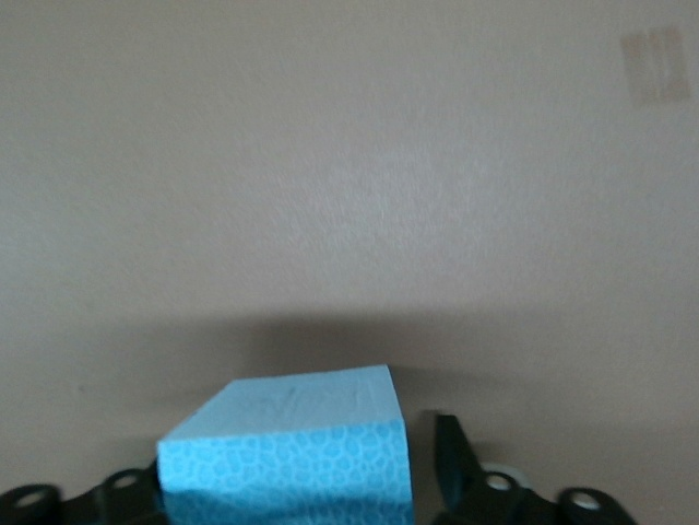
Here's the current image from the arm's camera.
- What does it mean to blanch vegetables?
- Boil briefly, then chill in iced water
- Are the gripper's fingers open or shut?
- Open, set apart
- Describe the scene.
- A blue block with a pebble-like pattern on one side sits at the bottom of the view, between two black gripper fingers. Behind it is a plain grey-beige surface with soft shadows. A faint brownish rectangular patch shows near the top right corner.
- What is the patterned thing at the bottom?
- It is a light blue block with a pebble-like pattern on its near side.
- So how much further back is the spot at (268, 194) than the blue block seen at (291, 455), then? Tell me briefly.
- by 51 millimetres
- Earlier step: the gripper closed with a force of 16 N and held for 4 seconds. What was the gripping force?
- The gripping force was 16 N.
